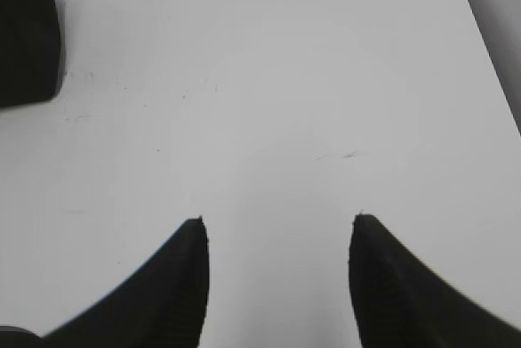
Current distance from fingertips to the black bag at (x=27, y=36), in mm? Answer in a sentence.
The gap is 363 millimeters.
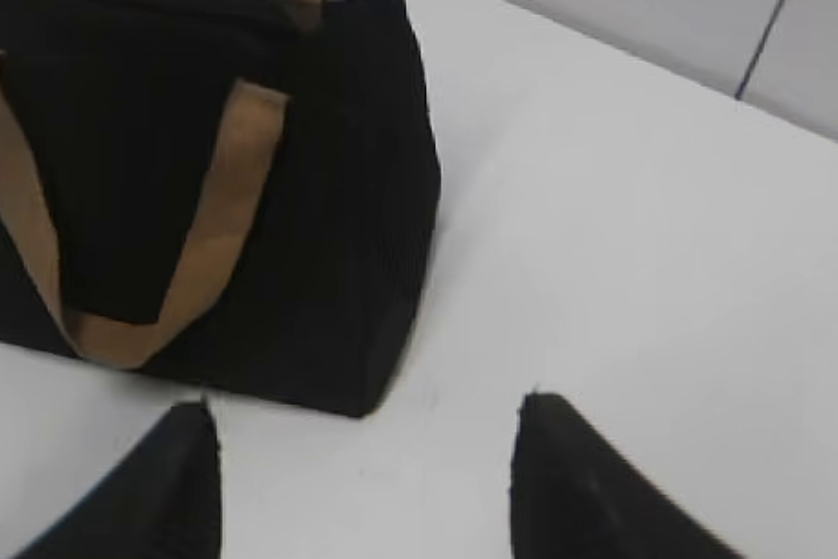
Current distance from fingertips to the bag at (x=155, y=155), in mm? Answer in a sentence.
The gap is 312 millimeters.
